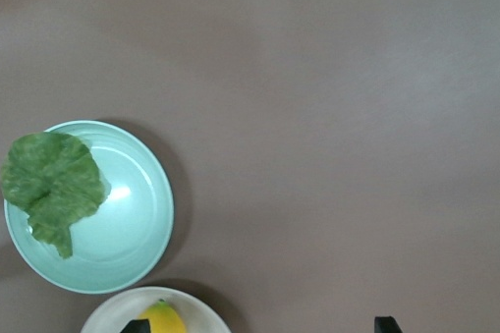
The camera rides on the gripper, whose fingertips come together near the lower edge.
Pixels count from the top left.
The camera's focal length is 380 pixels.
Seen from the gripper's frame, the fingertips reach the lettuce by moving 26 centimetres to the left, 4 centimetres up and 27 centimetres forward.
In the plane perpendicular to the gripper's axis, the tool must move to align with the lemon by 12 centimetres to the left and 13 centimetres down.
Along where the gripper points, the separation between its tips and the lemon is 24 centimetres.
